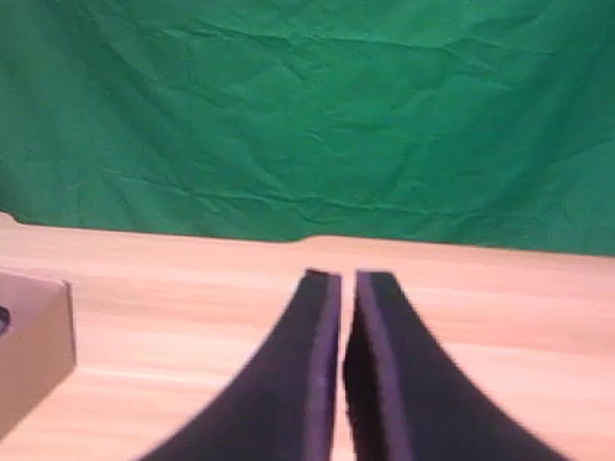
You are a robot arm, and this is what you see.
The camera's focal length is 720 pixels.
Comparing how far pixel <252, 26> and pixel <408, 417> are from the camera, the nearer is pixel <408, 417>.
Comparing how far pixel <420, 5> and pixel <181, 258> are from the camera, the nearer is pixel <181, 258>.
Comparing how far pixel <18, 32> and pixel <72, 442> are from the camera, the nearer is pixel <72, 442>.
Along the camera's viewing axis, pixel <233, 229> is 116.0cm out.
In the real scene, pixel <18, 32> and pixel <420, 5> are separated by 59.0cm, point to point.
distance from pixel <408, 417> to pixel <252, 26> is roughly 99.4cm
